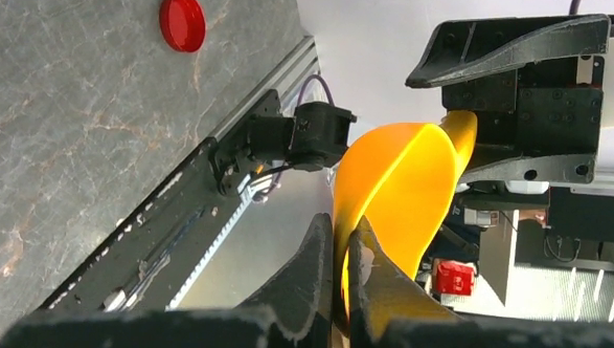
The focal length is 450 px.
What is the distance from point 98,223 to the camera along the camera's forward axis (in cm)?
42.9

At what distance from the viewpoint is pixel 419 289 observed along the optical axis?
8.3 cm

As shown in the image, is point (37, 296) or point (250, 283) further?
point (250, 283)

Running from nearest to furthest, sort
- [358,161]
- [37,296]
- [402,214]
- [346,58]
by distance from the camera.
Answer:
[358,161], [402,214], [37,296], [346,58]

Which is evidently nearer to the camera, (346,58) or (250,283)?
(250,283)

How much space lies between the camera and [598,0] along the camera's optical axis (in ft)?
2.18

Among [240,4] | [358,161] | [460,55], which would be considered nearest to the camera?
[358,161]

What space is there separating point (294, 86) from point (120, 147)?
0.41 m

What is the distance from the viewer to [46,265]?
384 mm

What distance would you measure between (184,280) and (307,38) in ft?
1.69

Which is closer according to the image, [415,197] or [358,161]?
[358,161]

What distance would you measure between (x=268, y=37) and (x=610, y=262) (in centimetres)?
459.7

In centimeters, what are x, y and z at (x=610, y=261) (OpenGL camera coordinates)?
(290.2, -84.0, -408.9)

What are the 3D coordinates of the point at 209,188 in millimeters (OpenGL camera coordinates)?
(-121, -17, -585)

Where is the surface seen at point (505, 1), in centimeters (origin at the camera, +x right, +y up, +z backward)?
(33.0, 28.6, -71.3)

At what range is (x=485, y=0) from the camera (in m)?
0.72

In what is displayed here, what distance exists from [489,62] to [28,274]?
0.37 meters

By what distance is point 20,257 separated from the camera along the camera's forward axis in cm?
36.4

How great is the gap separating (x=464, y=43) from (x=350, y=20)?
0.59 meters

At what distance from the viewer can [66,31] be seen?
38.5 cm

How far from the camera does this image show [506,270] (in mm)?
1108

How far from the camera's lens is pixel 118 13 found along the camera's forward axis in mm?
434
